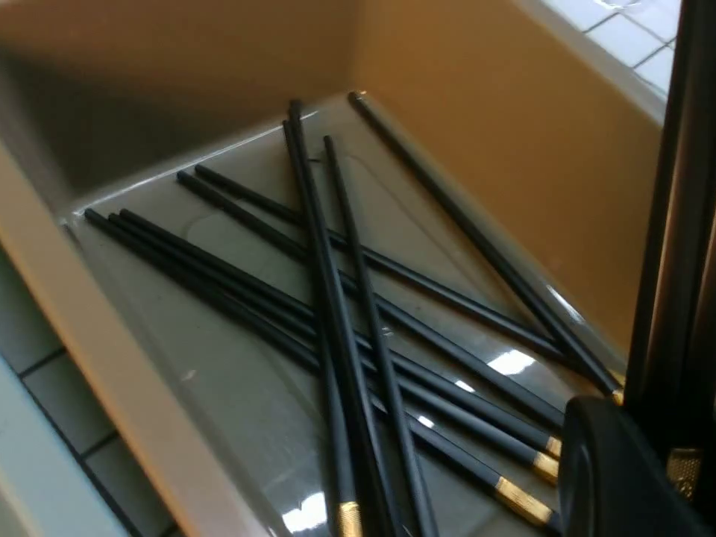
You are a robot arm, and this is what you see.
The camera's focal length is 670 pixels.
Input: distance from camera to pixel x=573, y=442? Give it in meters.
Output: 0.098
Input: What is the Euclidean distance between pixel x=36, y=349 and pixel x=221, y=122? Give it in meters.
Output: 0.130
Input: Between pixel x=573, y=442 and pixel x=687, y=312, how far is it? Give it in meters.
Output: 0.025
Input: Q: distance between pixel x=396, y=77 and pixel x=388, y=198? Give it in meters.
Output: 0.067
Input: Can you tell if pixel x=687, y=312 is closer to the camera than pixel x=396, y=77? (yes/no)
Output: yes
